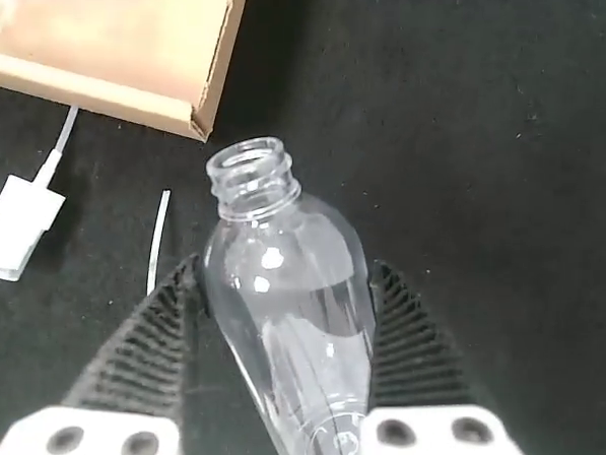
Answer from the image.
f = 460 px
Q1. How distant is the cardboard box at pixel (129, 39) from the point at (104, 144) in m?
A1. 0.052

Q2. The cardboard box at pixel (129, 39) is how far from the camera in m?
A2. 0.215

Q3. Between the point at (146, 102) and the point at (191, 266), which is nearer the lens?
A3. point at (191, 266)

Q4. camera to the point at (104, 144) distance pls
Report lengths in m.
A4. 0.212

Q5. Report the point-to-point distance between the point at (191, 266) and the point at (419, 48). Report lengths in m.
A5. 0.163

